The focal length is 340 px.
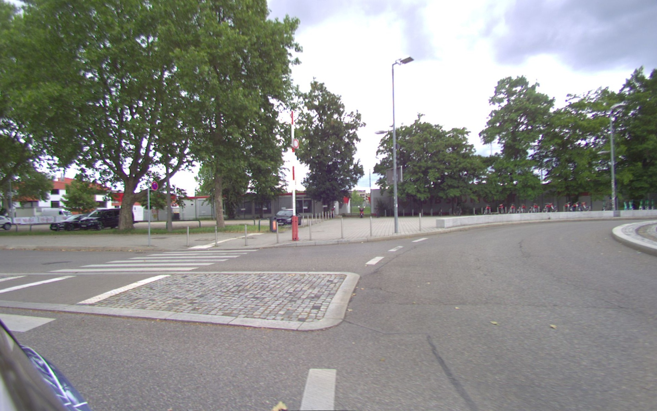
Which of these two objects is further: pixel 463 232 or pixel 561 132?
pixel 561 132

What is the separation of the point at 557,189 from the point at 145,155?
144 ft

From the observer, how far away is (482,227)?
20422 mm

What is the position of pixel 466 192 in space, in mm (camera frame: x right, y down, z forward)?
(15433, -1276, 36742)

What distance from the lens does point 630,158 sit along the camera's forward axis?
36.3m

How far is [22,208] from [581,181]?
263 feet

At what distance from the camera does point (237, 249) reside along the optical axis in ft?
51.1

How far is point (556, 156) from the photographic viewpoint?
1438 inches

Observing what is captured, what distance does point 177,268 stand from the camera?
1030cm

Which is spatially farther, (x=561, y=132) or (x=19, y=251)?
(x=561, y=132)

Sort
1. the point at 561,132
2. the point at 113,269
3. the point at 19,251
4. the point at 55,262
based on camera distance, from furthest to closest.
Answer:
the point at 561,132
the point at 19,251
the point at 55,262
the point at 113,269

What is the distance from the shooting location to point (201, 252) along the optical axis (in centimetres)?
1503

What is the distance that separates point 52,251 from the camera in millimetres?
16409

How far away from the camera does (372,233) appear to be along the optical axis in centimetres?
1938

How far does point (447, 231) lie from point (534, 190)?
2474 centimetres

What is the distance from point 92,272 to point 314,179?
34.1m

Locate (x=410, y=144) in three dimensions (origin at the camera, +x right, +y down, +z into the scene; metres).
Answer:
(10.17, -6.73, 39.71)

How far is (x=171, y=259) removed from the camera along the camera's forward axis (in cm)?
1307

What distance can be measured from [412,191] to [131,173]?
86.0 ft

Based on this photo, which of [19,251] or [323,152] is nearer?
[19,251]

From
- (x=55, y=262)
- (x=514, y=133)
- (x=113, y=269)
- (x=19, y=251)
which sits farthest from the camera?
(x=514, y=133)

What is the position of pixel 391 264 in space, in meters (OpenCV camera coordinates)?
(1.90, 1.63, 9.56)

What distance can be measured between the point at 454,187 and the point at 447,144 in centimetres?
466
